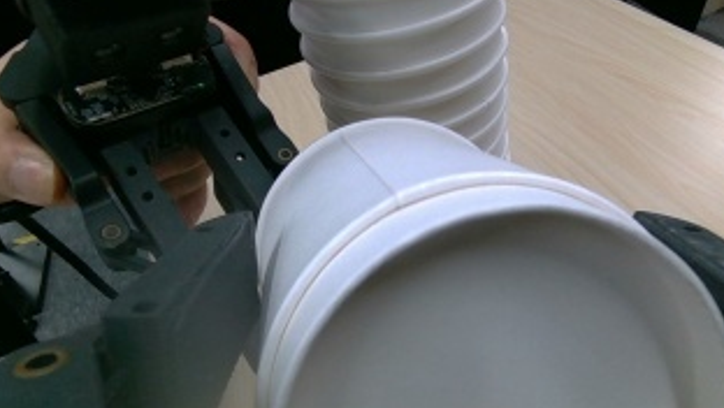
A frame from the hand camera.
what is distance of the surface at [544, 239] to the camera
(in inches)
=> 2.7in
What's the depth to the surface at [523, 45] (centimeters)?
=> 57.8cm
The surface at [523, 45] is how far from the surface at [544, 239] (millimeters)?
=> 569mm
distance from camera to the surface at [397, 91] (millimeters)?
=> 189mm
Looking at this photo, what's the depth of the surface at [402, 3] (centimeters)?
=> 16.7cm
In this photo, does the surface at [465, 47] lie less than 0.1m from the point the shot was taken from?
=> No
